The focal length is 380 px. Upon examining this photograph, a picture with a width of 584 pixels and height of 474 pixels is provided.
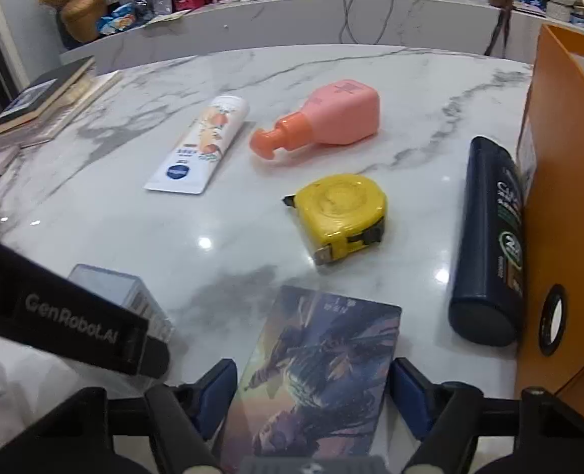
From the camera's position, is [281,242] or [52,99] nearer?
[281,242]

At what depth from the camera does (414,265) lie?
0.663 feet

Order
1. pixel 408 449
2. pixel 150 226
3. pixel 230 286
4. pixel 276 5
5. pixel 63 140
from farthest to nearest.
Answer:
pixel 276 5, pixel 63 140, pixel 150 226, pixel 230 286, pixel 408 449

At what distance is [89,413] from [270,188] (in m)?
0.216

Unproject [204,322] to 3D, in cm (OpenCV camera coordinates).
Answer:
(-4.7, 4.5, 19.6)

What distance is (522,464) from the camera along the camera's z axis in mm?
49

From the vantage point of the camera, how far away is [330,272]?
8.18 inches

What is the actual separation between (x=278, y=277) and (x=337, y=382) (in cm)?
9.8

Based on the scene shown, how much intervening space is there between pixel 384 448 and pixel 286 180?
194mm

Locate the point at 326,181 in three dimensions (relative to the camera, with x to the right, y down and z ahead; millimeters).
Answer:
(21, -35, 233)

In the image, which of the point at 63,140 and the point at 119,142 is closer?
the point at 119,142

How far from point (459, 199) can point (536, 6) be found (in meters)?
1.751

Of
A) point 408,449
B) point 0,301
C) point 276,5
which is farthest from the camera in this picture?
point 276,5

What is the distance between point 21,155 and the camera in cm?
45.1

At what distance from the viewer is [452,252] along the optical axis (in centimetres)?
20.5

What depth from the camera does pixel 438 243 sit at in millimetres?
211

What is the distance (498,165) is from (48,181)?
1.406 feet

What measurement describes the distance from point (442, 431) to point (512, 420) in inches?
0.81

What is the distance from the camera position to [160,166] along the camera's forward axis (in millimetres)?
305

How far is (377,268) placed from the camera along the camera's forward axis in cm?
20.5

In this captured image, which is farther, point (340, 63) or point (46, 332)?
point (340, 63)

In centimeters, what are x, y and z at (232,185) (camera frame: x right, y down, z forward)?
(-4.5, -3.9, 28.1)

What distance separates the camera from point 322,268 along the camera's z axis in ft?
0.691
